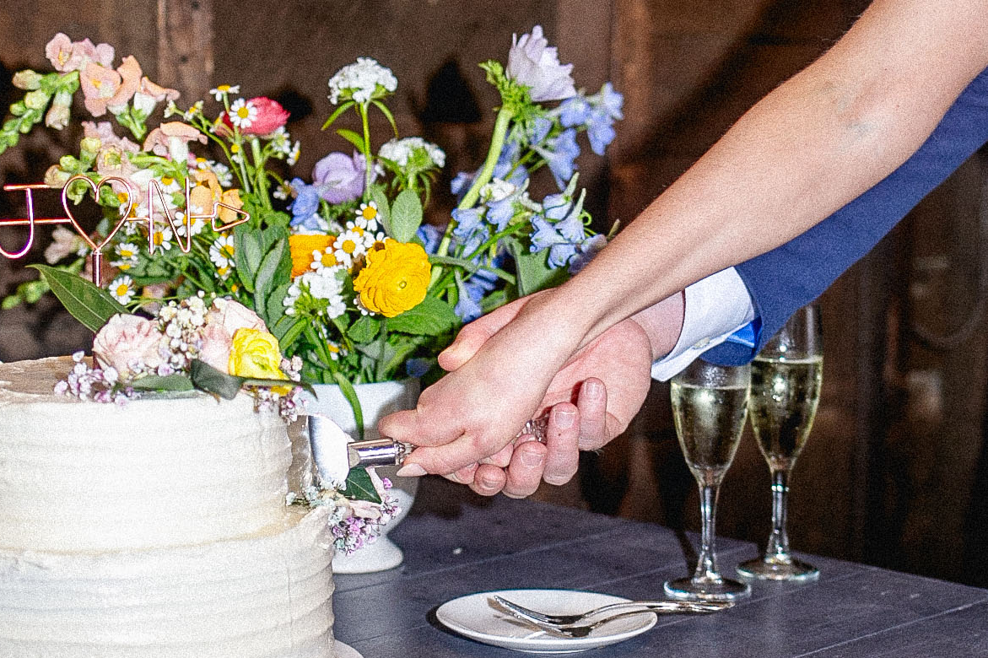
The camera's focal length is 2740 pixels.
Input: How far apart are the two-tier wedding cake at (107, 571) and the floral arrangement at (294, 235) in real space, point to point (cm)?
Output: Straight line: 39.9 cm.
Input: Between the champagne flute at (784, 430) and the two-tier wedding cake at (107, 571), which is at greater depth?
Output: The champagne flute is the more distant one.
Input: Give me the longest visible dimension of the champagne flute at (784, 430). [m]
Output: around 0.192 m
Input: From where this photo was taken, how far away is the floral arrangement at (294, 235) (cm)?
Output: Depth: 189.2 cm.
